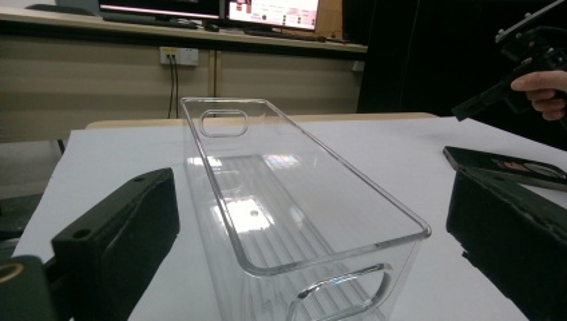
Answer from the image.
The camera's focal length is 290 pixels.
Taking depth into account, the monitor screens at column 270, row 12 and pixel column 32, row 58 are 1.245 m apart.
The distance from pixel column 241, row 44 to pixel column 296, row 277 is 1.288 m.
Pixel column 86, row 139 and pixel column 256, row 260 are 0.292 m apart.
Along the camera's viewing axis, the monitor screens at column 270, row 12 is 1.803 m out.
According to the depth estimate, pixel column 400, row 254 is 0.139 m from the camera.
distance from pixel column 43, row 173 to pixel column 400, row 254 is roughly 1.892 m
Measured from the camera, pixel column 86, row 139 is 0.363 m away.
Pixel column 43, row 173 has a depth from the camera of 1.503 m.
